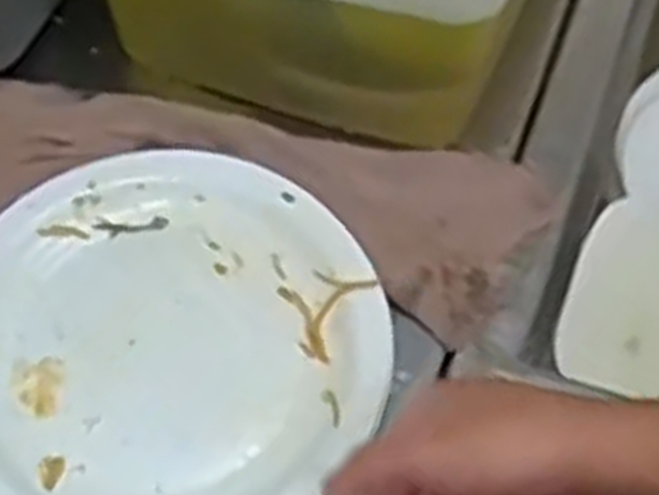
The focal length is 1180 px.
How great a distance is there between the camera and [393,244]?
65.7 centimetres

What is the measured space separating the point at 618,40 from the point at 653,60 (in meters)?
0.282

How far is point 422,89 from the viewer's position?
642 mm

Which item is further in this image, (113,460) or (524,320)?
(524,320)

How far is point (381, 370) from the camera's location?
1.979ft

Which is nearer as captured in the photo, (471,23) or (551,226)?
(471,23)

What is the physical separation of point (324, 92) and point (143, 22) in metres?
0.111

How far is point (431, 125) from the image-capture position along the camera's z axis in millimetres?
669

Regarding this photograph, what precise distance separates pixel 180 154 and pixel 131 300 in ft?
0.289

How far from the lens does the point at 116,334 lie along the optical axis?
2.019 feet

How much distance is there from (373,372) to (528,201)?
0.467 ft

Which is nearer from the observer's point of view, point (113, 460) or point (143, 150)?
point (113, 460)

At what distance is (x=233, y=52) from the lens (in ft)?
2.142

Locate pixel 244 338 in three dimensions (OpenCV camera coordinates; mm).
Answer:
(-45, 48, 620)

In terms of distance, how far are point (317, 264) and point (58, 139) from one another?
0.171 m

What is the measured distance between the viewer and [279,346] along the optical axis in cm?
61.5

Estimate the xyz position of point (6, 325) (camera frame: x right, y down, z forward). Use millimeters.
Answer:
(-169, 41, 613)

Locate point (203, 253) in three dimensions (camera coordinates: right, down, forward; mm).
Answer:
(-69, 3, 638)

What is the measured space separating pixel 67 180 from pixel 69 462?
157 millimetres

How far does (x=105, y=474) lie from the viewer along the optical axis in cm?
57.5

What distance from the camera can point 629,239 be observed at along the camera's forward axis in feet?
2.375
